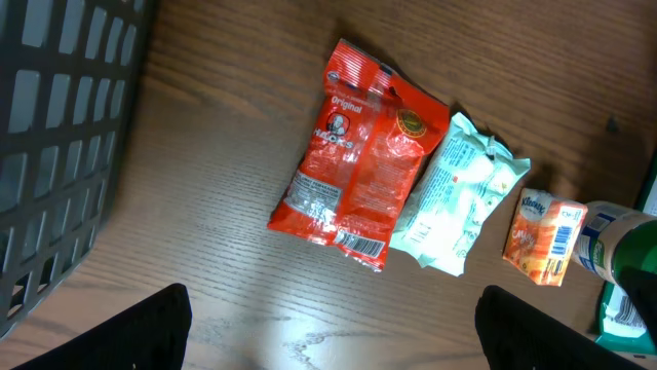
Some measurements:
On which side of the pale pouch, right or left as the camera sees it, should a brace go so it doesn't tip when the gripper pushes it sideways?
1) right
2) left
1

Which side of the pale pouch would you tap to send it away from the middle of the picture, right or left?
1) left
2) right
1

